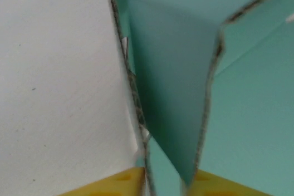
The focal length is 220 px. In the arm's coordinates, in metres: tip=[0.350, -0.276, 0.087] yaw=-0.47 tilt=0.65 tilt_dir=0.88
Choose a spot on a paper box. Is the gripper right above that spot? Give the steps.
Paper box: at (256, 103)
Spot straight below the gripper: (144, 161)
Error right in the picture ~ 0.082 m
Error up in the picture ~ 0.041 m
Picture right, in the arm's axes = (cos(yaw), sin(yaw)) = (cos(-0.47), sin(-0.47)) = (0.892, -0.453)
Picture up, in the arm's axes = (-sin(yaw), cos(yaw)) = (0.453, 0.892)
Move = error right * picture right + error up * picture up = 0.082 * (0.892, -0.453) + 0.041 * (0.453, 0.892) = (0.092, -0.001) m
Target = tip + move = (0.350, -0.276) + (0.092, -0.001) = (0.442, -0.277) m
Length of the move = sqrt(0.092**2 + (-0.001)**2) = 0.092 m
Lined up (within 0.02 m)? 0.092 >= 0.02, so no
